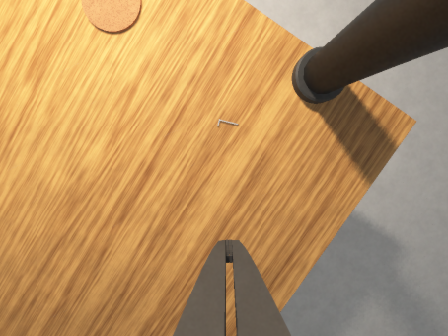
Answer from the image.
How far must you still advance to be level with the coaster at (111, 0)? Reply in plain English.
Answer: In the pointing direction, the distance still to close between the jaws and the coaster is 6.8 inches.
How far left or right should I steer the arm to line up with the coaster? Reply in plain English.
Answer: I need to move sideways to line up with the coaster, and the move is 7.7 inches to the left.
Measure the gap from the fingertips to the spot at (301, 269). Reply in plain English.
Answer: The separation between the fingertips and the spot at (301, 269) measures 11.5 inches.
